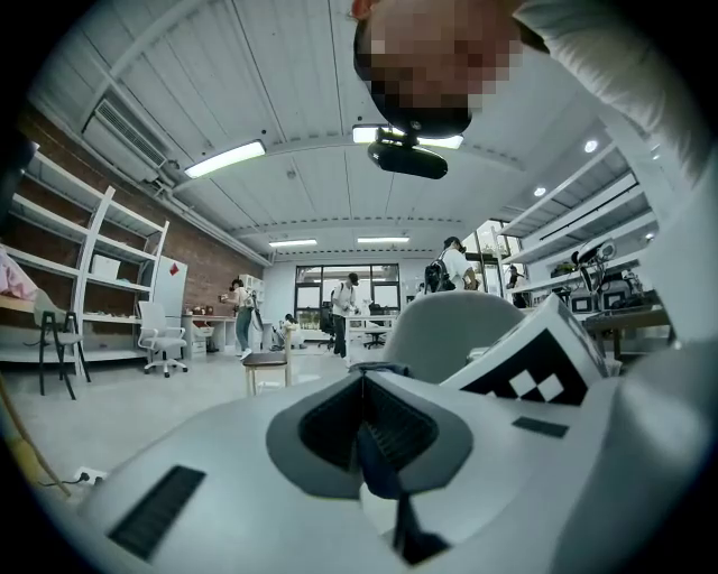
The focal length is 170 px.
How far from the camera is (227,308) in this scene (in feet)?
11.925

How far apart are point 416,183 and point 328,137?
1583mm

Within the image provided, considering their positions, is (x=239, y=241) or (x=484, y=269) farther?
(x=484, y=269)

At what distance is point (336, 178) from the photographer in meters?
2.410

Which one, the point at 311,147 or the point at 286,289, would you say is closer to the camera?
the point at 311,147

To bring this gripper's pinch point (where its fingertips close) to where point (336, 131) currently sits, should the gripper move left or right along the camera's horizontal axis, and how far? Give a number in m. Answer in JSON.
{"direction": "left", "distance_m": 0.293}

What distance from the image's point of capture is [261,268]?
17.010ft

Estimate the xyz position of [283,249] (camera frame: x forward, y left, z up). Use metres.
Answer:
(4.697, 2.269, 1.148)

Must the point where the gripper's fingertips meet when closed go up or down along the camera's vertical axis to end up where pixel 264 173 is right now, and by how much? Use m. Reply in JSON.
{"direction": "up", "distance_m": 1.836}

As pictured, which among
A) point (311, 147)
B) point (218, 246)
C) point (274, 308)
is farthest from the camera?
point (274, 308)

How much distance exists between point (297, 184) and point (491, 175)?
3.219 m

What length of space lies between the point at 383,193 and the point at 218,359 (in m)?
4.140

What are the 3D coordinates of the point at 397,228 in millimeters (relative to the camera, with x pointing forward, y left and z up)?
(3622, -856, 1349)

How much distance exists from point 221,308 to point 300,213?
9.761ft

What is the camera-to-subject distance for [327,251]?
5.106m

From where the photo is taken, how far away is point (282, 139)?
5.262 ft

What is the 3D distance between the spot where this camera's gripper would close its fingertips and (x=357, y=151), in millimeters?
2614

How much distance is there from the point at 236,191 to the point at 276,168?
991mm

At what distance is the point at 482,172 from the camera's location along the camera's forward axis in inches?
78.80

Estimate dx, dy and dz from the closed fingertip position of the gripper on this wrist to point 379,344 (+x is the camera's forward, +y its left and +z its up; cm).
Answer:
(432.2, -53.9, -149.7)

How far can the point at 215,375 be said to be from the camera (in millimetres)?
1645

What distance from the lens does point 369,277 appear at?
4.990m

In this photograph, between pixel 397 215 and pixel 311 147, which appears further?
pixel 397 215

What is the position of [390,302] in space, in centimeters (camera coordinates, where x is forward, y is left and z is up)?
(491.1, -92.5, -42.2)

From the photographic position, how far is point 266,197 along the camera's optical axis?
8.811 feet

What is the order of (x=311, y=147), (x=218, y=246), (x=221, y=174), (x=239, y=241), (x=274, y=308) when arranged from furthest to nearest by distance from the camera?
1. (x=274, y=308)
2. (x=239, y=241)
3. (x=218, y=246)
4. (x=221, y=174)
5. (x=311, y=147)

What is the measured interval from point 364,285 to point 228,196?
12.955ft
